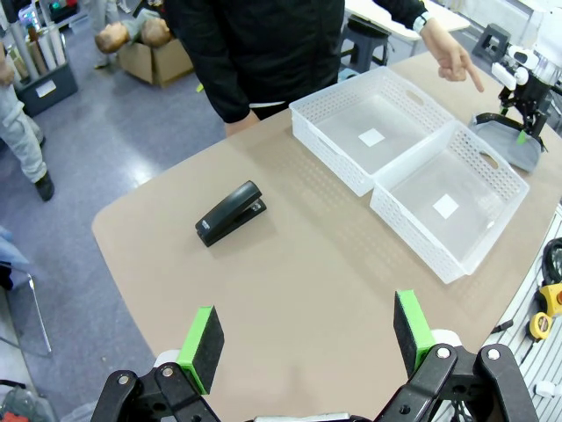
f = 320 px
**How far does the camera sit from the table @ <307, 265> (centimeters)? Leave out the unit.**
48.7

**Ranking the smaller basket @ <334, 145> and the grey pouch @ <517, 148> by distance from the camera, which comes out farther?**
grey pouch

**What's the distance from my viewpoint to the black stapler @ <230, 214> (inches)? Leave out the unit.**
18.7

